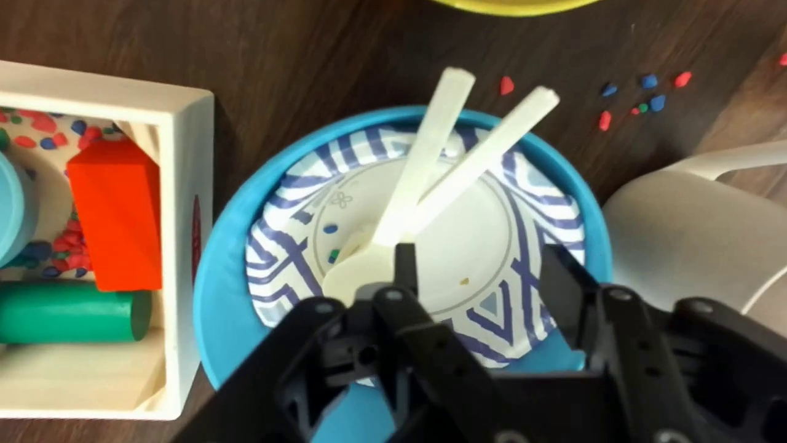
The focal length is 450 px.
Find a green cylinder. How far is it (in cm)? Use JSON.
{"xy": [58, 311], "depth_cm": 20.3}
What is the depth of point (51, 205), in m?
0.207
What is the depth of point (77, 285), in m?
0.211
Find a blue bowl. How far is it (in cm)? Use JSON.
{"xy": [230, 331], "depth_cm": 19.2}
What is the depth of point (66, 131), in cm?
19.7
